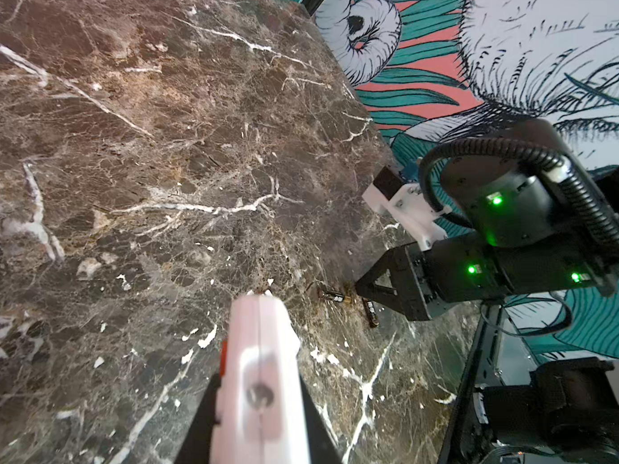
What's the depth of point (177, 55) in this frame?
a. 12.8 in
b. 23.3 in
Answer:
a
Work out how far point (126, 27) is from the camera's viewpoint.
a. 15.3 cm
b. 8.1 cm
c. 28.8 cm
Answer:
c
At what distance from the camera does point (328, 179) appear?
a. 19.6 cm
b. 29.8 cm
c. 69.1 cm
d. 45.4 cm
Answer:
d
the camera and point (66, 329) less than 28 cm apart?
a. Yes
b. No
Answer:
a
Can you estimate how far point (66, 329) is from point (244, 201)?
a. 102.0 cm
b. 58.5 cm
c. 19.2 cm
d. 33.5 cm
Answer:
c
